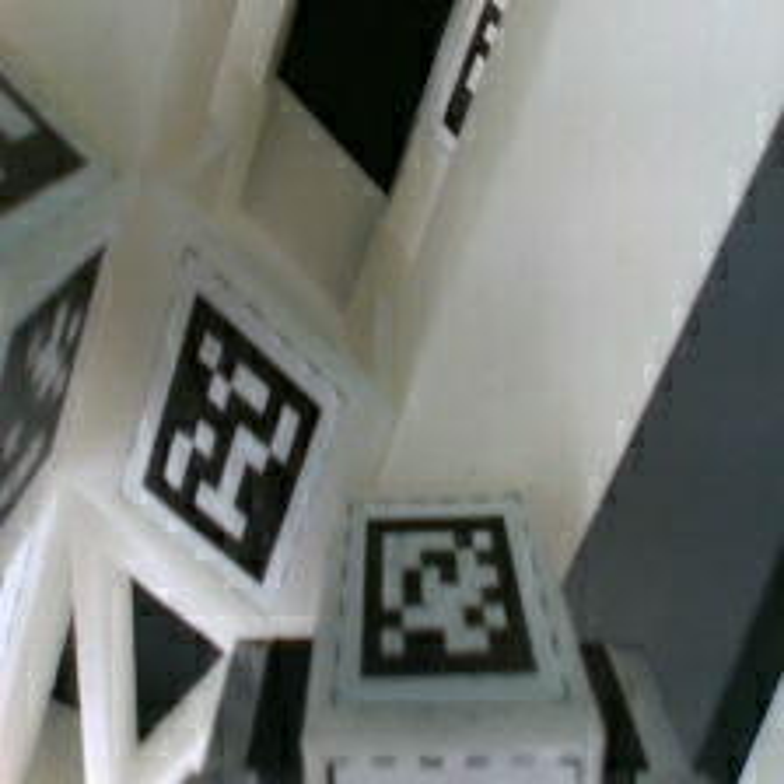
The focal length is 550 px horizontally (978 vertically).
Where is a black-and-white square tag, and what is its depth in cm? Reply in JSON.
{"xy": [236, 435], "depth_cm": 8.1}
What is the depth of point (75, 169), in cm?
7.0
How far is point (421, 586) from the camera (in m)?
0.068
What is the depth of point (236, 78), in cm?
14.0
